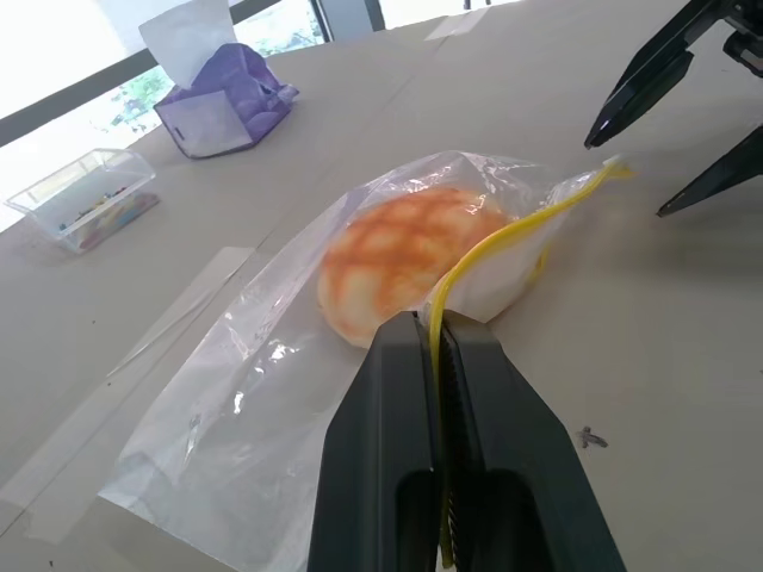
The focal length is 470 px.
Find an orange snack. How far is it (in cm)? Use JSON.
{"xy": [390, 256], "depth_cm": 19.2}
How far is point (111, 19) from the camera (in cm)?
75.0
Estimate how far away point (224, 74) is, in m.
0.439
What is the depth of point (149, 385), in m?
0.239
